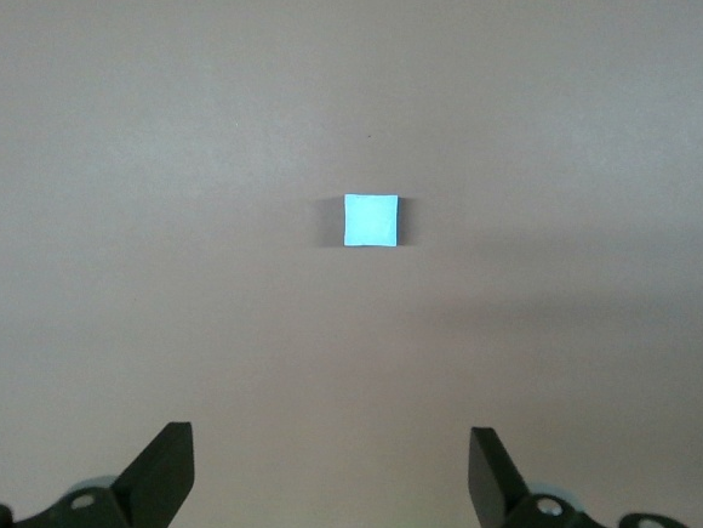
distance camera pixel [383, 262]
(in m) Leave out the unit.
0.613

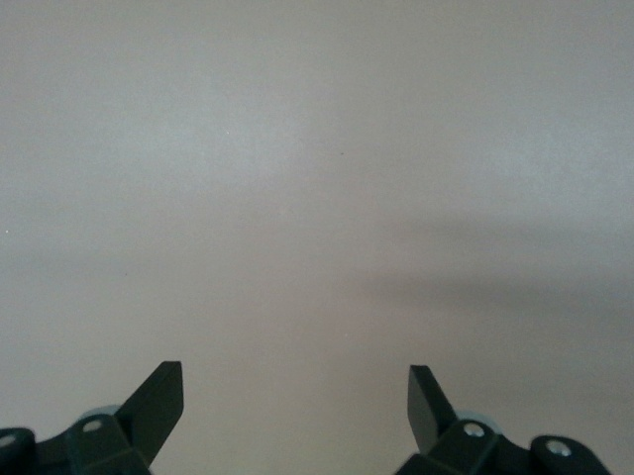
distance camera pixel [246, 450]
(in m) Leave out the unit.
0.618

